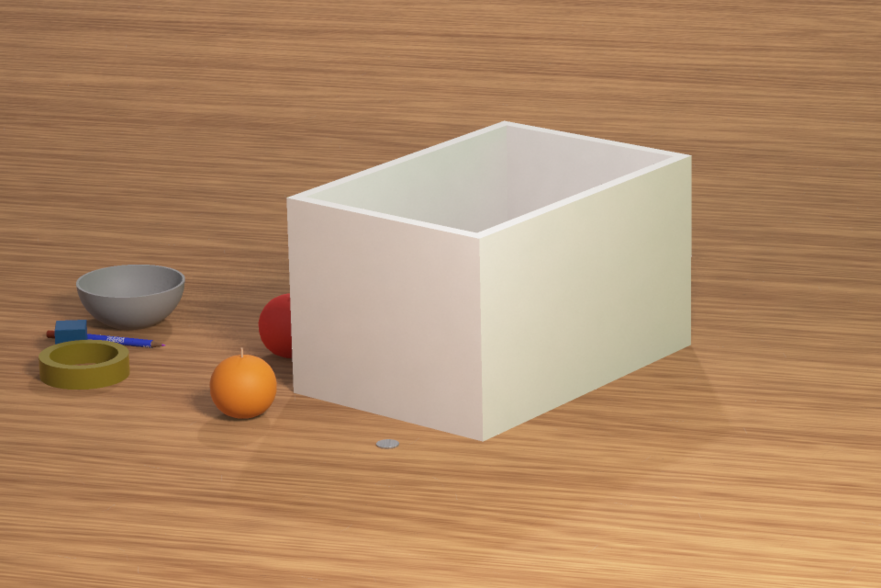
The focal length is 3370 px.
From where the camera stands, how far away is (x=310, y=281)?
359.1 cm

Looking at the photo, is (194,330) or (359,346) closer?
(359,346)

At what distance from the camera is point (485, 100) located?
189.73 inches

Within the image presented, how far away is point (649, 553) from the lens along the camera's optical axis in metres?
3.196

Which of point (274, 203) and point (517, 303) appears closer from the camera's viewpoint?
point (517, 303)

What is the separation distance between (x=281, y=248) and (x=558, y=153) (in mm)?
491

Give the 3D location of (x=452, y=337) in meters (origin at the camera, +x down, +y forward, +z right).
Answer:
(0.045, 3.483, 0.013)

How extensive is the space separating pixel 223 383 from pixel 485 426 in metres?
0.283

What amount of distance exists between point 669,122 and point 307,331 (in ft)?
3.934

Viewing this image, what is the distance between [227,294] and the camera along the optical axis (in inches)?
156.86

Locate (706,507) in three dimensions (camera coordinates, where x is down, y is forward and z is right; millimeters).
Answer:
(209, 3305, 261)

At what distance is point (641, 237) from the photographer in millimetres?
3658

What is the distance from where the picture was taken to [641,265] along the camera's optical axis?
3667mm

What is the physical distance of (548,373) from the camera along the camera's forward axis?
3.565m

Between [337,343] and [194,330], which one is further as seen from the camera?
[194,330]

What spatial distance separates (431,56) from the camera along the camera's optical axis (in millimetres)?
5075

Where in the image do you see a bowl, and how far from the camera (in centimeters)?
[130,294], 393.1 centimeters

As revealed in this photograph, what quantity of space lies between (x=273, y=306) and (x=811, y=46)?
5.226ft
